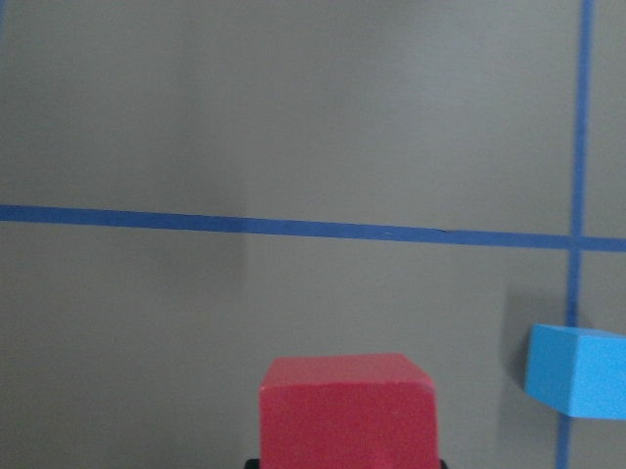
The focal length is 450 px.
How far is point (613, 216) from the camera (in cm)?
32.7
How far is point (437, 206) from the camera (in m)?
0.31
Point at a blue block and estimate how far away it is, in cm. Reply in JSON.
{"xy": [577, 365], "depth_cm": 26.9}
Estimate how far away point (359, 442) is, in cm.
12.4
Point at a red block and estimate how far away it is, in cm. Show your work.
Location: (348, 410)
Edges: (260, 411), (435, 411)
Size in the image = 435 - 260 = 175 px
Physical size ~ 4.8 cm
Depth = focal length * physical size / size in the image = 450 * 4.8 / 175 = 12.3 cm
